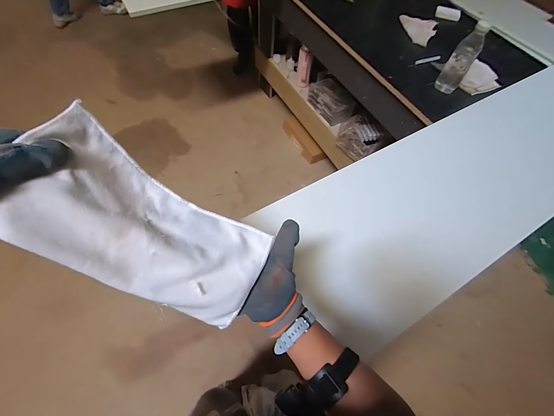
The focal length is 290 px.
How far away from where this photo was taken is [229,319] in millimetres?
362

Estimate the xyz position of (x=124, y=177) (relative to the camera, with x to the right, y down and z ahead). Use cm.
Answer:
(-17.9, -3.6, 33.6)

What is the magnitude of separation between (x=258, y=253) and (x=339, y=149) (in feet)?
3.992

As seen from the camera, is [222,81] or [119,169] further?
[222,81]

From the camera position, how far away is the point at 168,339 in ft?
4.294

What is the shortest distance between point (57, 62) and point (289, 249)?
2.535 metres

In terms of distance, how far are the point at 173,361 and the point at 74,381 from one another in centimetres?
45.8

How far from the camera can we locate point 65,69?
6.626 ft

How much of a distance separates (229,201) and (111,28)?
5.920 feet

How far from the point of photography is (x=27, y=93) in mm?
1857

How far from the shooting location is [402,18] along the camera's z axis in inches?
46.75

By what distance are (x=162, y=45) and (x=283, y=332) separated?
8.434 ft

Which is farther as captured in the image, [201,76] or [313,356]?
[201,76]

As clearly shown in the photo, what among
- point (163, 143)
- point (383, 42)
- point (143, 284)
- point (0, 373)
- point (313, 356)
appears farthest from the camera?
point (163, 143)

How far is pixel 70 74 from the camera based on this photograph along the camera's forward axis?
201.2 centimetres

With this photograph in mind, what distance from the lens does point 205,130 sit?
6.149 feet

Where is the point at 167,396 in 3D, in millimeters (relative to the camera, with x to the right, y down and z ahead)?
(-478, 822, 1251)

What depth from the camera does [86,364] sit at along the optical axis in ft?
4.309

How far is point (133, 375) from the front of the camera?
4.259 ft

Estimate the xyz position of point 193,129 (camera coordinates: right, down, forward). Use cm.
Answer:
(-54.6, -51.5, 187.8)

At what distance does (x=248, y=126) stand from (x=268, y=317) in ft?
5.457

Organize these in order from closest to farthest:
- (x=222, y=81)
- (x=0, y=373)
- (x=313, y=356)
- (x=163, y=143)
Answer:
(x=313, y=356) < (x=0, y=373) < (x=163, y=143) < (x=222, y=81)

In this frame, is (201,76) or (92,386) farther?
(201,76)
